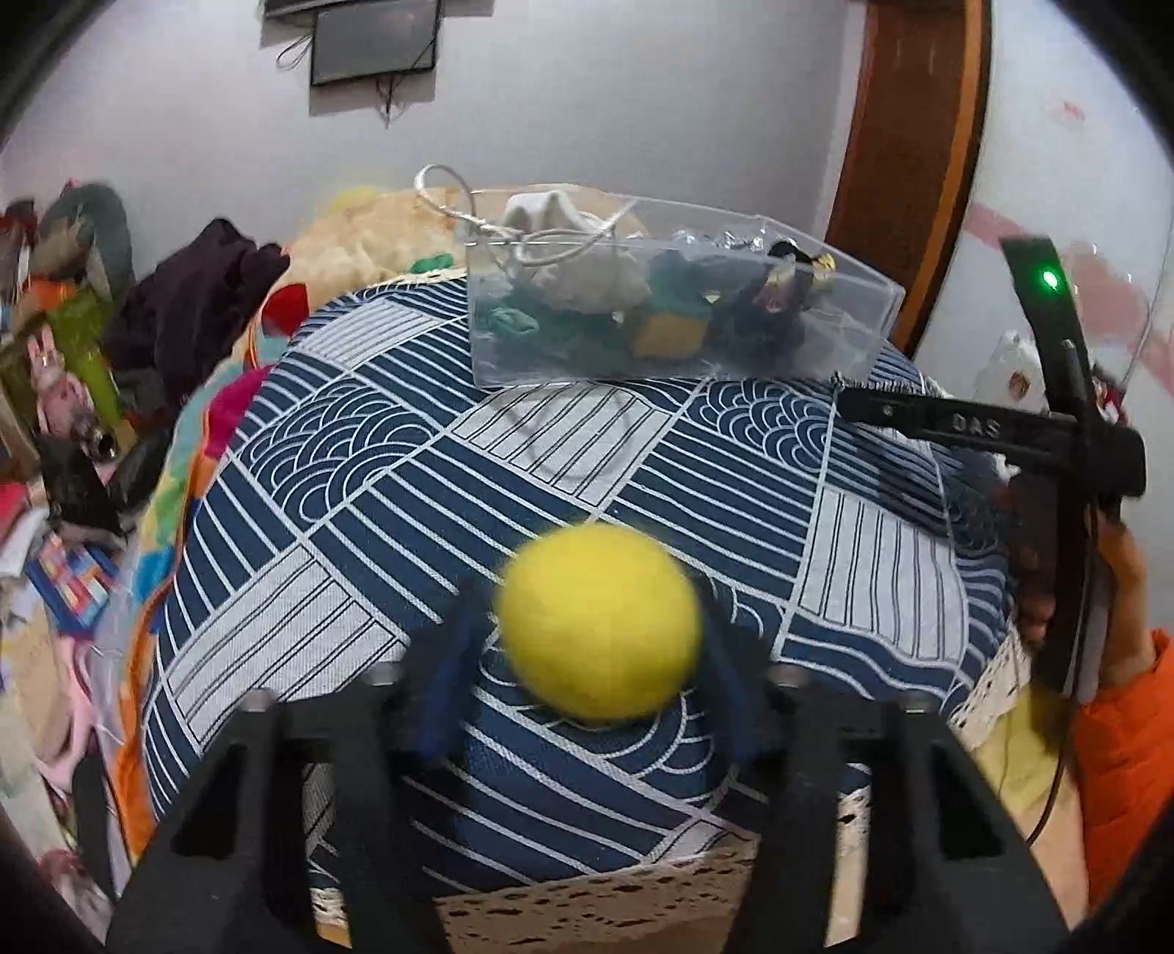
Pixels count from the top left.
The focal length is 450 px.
width of the yellow fuzzy ball in scene ... 0.046m
nearest to cam (the blue-and-white patterned cloth|the yellow fuzzy ball) ... the yellow fuzzy ball
